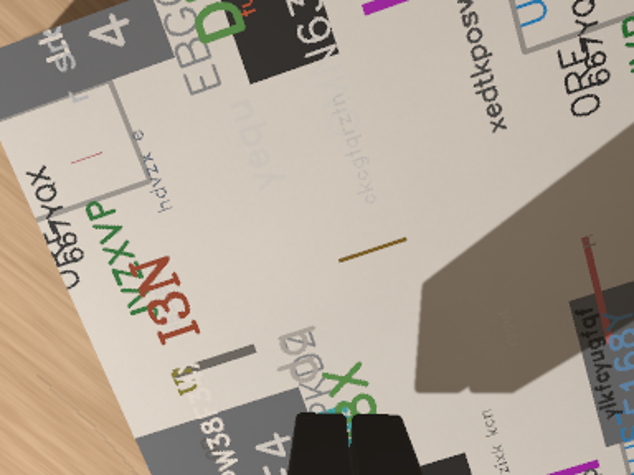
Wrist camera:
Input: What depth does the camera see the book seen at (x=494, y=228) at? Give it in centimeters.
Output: Roughly 15.2 cm from the viewpoint.
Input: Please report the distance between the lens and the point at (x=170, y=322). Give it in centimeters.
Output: About 15.4 cm from the camera.
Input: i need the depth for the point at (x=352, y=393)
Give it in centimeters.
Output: Looks like 15.9 cm.
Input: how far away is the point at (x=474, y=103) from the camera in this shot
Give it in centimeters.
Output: Depth: 14.6 cm.
